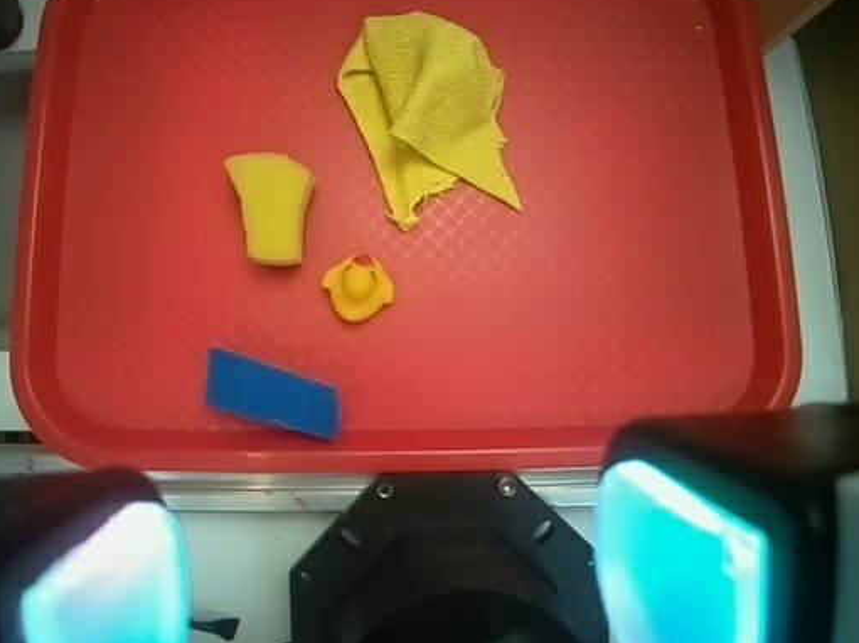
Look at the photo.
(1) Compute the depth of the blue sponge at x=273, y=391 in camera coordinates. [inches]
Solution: 10.6 in
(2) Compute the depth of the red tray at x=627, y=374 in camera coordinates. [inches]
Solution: 11.4 in
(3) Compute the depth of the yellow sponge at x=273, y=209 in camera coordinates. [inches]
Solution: 10.8 in
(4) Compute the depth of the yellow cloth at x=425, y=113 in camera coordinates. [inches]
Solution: 10.6 in
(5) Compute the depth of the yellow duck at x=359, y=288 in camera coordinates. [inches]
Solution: 10.8 in
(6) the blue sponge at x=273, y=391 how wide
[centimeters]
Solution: 2.6 cm
